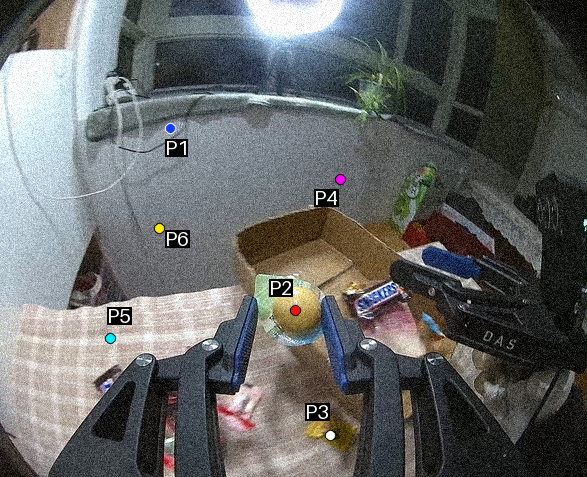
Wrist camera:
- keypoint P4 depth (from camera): 68.9 centimeters
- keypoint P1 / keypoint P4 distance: 51.7 centimeters
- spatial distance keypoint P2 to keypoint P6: 60.3 centimeters
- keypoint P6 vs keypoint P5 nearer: keypoint P5
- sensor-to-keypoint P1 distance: 42.3 centimeters
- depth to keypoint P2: 10.7 centimeters
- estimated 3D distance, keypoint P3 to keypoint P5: 24.4 centimeters
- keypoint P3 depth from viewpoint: 14.2 centimeters
